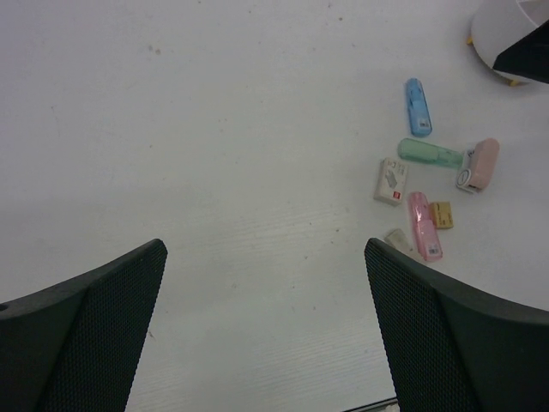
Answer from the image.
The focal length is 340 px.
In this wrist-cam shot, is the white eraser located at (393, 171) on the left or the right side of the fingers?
right
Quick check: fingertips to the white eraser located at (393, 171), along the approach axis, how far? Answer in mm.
223 mm
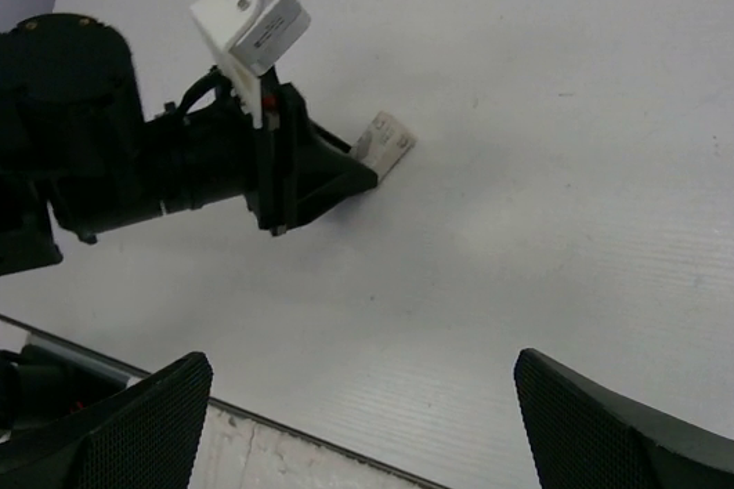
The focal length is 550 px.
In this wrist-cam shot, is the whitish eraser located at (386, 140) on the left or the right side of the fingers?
right
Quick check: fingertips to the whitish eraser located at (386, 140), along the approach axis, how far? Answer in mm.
260 mm
